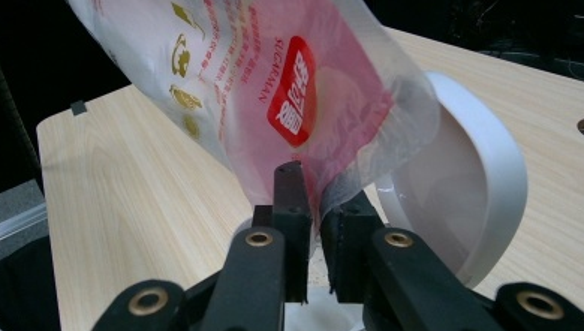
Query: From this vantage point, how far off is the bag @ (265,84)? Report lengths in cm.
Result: ~12.3 centimetres
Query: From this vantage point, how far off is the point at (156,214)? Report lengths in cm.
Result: ~32.9 centimetres
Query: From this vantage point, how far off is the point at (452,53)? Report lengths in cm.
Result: ~49.9 centimetres
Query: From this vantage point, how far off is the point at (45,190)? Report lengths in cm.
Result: ~37.8 centimetres
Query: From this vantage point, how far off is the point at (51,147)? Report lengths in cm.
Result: ~44.6 centimetres
